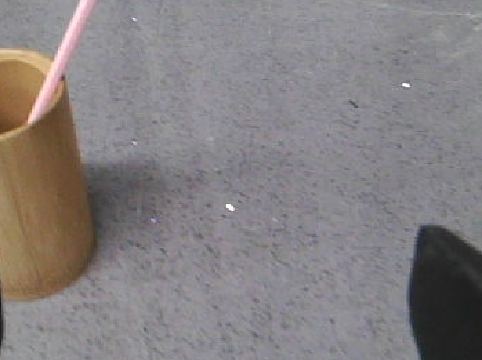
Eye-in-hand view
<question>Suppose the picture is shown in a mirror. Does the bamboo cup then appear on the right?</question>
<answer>yes</answer>
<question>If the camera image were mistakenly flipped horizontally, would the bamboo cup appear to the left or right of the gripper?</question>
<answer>right</answer>
